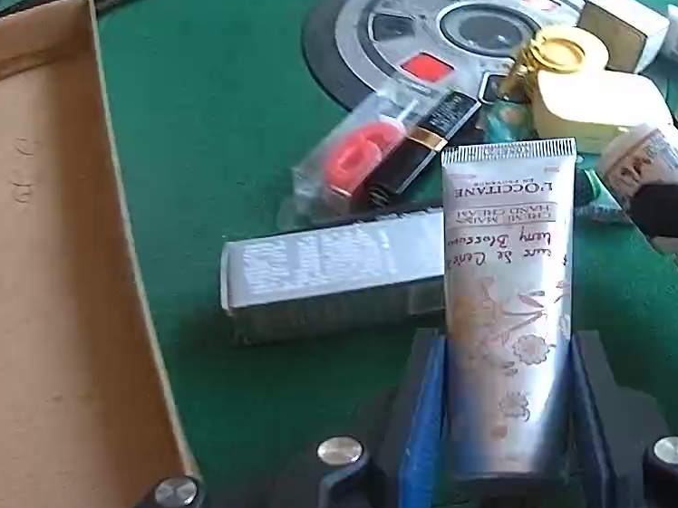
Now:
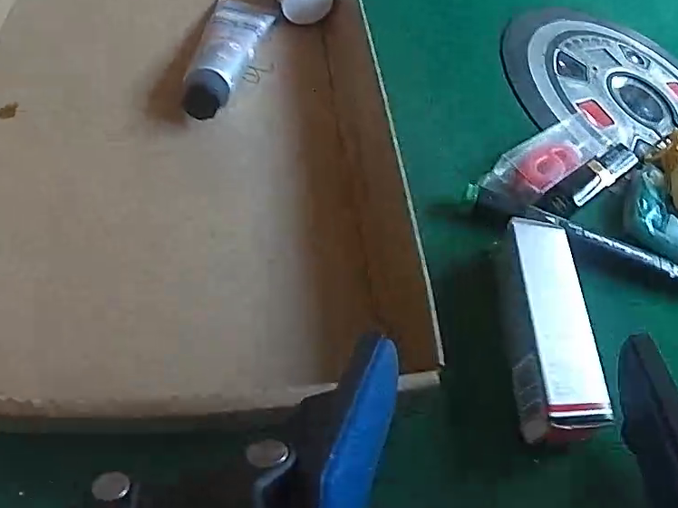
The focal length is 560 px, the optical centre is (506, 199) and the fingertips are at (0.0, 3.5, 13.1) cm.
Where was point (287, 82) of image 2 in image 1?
[58, 186]
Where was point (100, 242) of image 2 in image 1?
out of view
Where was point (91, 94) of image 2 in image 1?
out of view
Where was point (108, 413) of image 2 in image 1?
out of view
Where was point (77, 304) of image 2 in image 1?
out of view
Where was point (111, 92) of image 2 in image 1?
out of view
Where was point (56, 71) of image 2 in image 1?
out of view
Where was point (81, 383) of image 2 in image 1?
out of view
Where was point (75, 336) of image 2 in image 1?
out of view
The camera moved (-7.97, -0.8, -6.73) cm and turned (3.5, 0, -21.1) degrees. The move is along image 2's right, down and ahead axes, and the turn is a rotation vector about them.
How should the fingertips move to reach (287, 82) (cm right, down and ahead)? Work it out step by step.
In image 1: (58, 186)
Lens distortion: too large to triangulate
Estimated depth ≈ 26.7 cm
Right of the camera ≈ -11.2 cm
Down from the camera ≈ -6.0 cm
Offset = (right, down, depth) - fingertips = (-11.2, -6.0, 26.7) - (0.0, 3.5, 13.1) = (-11.2, -9.5, 13.6) cm
Between the fingers? no
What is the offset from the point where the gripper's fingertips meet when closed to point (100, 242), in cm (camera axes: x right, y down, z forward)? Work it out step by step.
In image 1: out of view, so can't triangulate
Estimated depth ≈ 17.1 cm
Right of the camera ≈ -15.4 cm
Down from the camera ≈ 1.6 cm
Offset = (right, down, depth) - fingertips = (-15.4, 1.6, 17.1) - (0.0, 3.5, 13.1) = (-15.4, -1.9, 4.0) cm
Between the fingers? no
